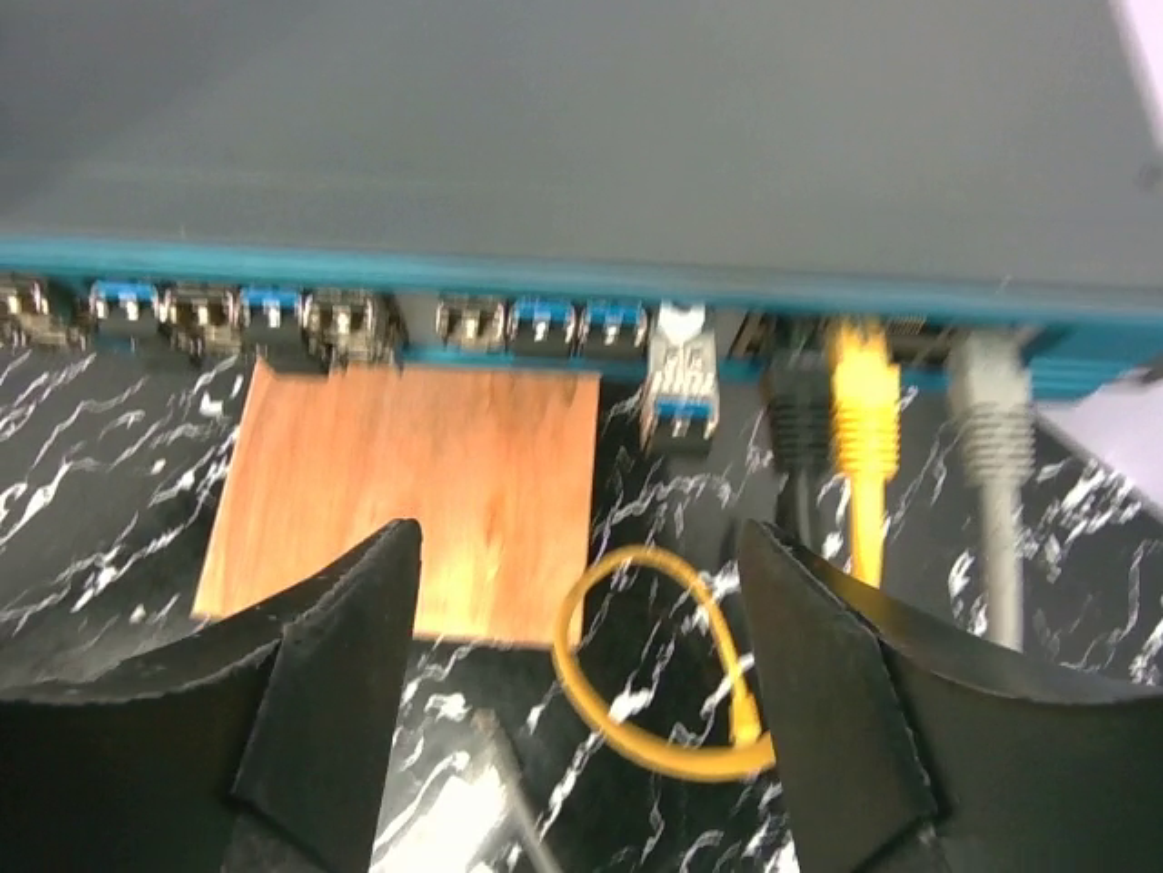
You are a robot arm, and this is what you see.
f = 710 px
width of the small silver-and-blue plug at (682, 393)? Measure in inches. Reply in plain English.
The real-world width of the small silver-and-blue plug at (682, 393) is close to 0.6 in.
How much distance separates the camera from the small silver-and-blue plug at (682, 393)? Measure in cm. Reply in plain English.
Relative to the camera, the small silver-and-blue plug at (682, 393) sits at a depth of 14.0 cm.
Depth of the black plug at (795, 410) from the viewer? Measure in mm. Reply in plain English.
From where the picture was taken, the black plug at (795, 410) is about 145 mm away.
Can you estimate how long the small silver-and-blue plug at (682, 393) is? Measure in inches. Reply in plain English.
Physically, the small silver-and-blue plug at (682, 393) is about 1.2 in in length.
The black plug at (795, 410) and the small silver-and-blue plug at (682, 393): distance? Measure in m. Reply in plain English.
The 3D distance between the black plug at (795, 410) and the small silver-and-blue plug at (682, 393) comes to 0.024 m.
